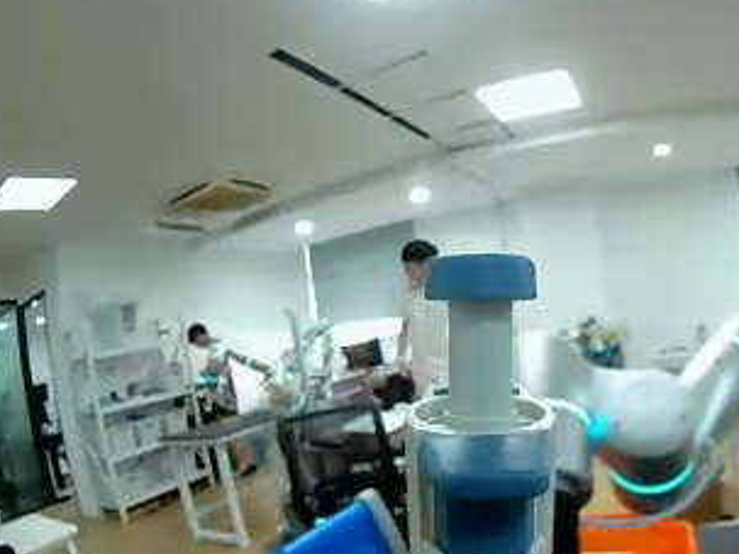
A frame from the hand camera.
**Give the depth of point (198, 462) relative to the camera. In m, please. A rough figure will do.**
I'd say 4.9 meters.

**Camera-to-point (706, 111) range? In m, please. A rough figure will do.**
About 3.2 meters from the camera.

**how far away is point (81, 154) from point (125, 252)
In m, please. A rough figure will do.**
Roughly 2.2 meters in a straight line.

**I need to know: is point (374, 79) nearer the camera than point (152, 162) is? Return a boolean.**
true

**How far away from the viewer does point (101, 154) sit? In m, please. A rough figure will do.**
It's about 3.0 meters away.

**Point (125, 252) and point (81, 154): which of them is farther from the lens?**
Point (125, 252) is more distant.

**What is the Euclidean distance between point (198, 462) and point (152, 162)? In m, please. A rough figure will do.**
The distance is about 3.0 meters.

